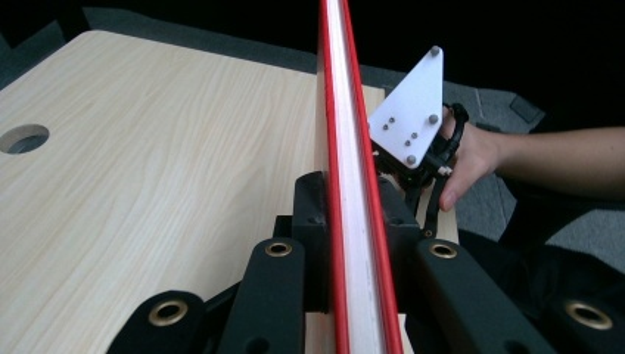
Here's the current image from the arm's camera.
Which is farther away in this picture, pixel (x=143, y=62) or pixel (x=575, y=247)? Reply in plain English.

Pixel (x=575, y=247), I'd say.

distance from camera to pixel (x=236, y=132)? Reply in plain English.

42.2 centimeters or so.

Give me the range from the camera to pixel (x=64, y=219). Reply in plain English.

I'd estimate 31.7 centimeters.

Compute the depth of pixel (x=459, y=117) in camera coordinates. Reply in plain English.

About 25.8 centimeters from the camera.

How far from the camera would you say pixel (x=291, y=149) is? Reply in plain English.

I'd estimate 41.4 centimeters.

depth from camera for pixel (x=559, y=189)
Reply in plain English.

Estimated at 36.4 centimeters.

